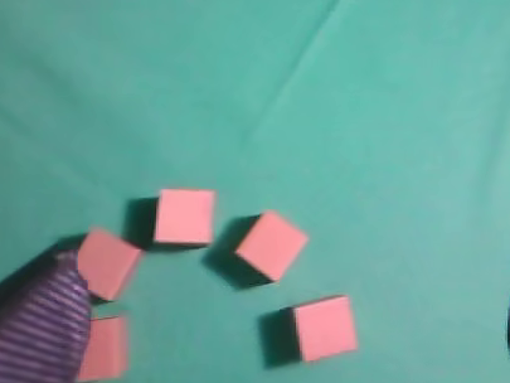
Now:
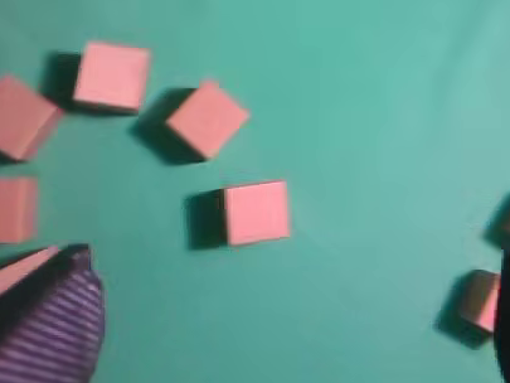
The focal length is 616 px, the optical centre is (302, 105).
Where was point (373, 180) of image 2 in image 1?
[428, 283]
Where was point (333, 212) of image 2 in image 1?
[394, 318]
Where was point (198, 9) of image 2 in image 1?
[251, 143]
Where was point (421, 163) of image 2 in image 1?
[471, 261]
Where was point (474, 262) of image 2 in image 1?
out of view
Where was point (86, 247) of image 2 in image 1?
on the gripper
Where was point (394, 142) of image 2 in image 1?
[443, 244]
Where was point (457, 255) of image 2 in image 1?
out of view
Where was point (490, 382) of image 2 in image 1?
out of view
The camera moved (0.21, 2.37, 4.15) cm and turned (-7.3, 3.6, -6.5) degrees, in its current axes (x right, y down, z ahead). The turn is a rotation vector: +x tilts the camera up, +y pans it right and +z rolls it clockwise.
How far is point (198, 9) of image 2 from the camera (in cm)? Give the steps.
In image 1: (251, 143)
Lens distortion: small
Corrected for the turn = (251, 143) rotated by (7.3, -3.6, 6.5) degrees = (212, 56)
Parallax in y = 56 - 9 = 47 px
Pixels from centre = 56 - 105 = -49 px
Depth = (focal length * move down - pixels from centre * move ahead) / parallax = (616 * 2.37 - (-49) * 4.15) / 47 = (1459.92 - (-203.35)) / 47 = 1663.27 / 47 = 35.4 cm
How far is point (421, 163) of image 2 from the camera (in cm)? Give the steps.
In image 1: (471, 261)
Lens distortion: small
Corrected for the turn = (471, 261) rotated by (7.3, -3.6, 6.5) degrees = (413, 193)
Parallax in y = 193 - 163 = 30 px
Pixels from centre = 193 - 105 = 88 px
Depth = (focal length * move down - pixels from centre * move ahead) / parallax = (616 * 2.37 - 88 * 4.15) / 30 = (1459.92 - 365.2) / 30 = 1094.72 / 30 = 36.5 cm
